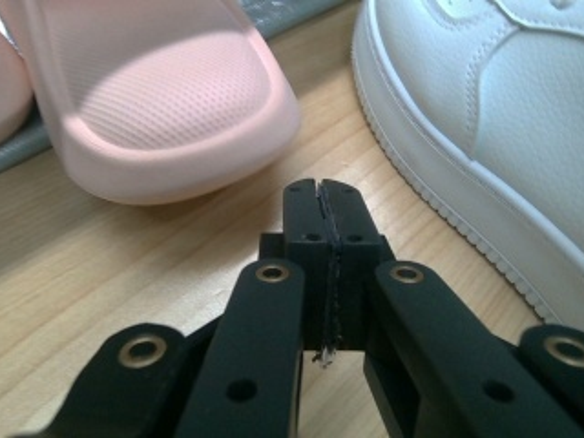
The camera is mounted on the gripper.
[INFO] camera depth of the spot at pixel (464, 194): 15.2cm.
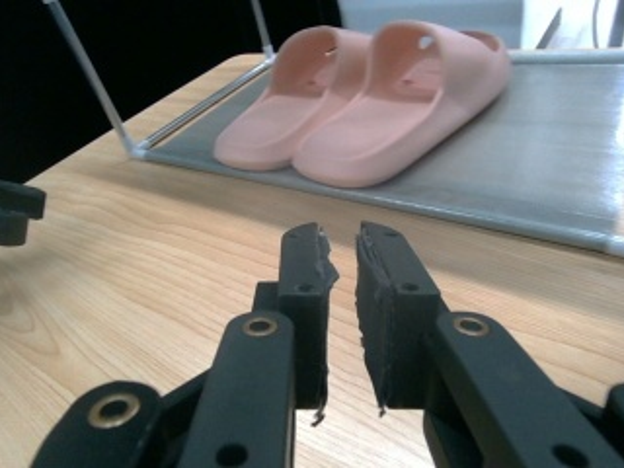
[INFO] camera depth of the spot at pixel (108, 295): 30.3cm.
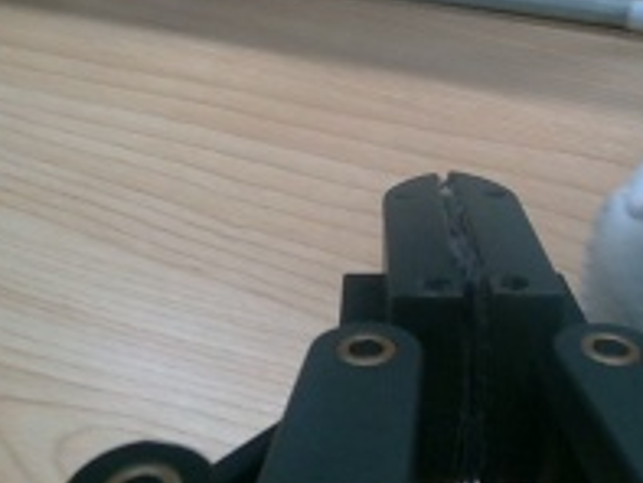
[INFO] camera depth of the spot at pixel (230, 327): 20.2cm.
